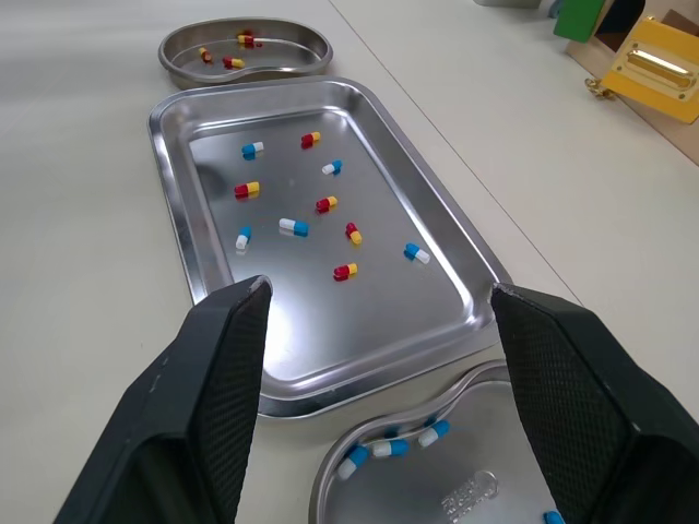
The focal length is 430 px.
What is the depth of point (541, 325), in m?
0.078
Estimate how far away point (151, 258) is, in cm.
30.1
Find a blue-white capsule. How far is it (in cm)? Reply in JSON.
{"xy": [433, 433], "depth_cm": 24.6}
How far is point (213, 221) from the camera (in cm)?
32.8
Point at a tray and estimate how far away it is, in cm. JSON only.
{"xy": [347, 338], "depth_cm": 28.5}
